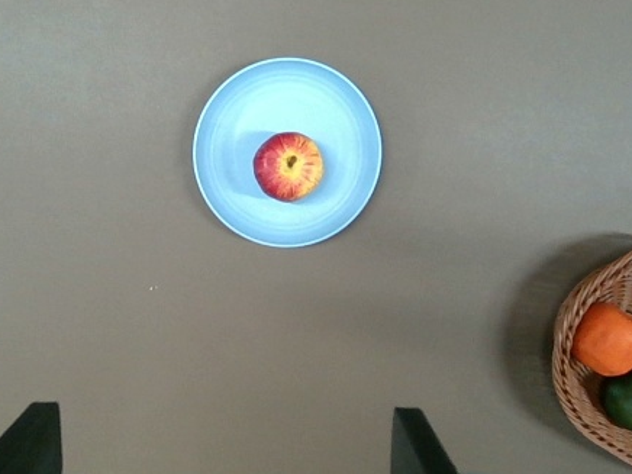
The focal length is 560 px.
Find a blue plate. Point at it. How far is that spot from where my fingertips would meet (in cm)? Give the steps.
Where the fingertips would meet: at (227, 440), depth ≈ 16.4 cm
Blue plate: at (229, 186), depth ≈ 61.4 cm
Ahead = object depth - fingertip depth = 61.4 - 16.4 = 45.0 cm
Right of the fingertips ≈ -2.6 cm
Down from the fingertips ≈ -10.8 cm
Straight-line distance = sqrt(ahead^2 + right^2 + down^2) = sqrt(45.0^2 + (-2.6)^2 + (-10.8)^2) = 46.4 cm
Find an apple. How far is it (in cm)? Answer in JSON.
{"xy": [289, 164], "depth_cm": 55.3}
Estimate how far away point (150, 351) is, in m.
0.65
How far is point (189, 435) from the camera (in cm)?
66.5
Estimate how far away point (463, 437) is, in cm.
67.2
